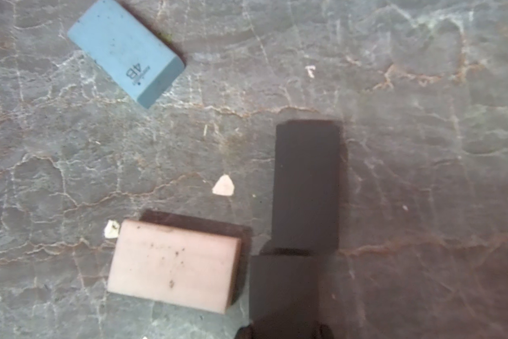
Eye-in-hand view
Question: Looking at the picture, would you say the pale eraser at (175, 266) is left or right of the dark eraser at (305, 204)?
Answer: left

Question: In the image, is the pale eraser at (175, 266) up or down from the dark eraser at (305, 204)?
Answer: down

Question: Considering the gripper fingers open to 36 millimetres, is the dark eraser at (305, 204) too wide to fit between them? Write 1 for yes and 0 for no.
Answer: 0

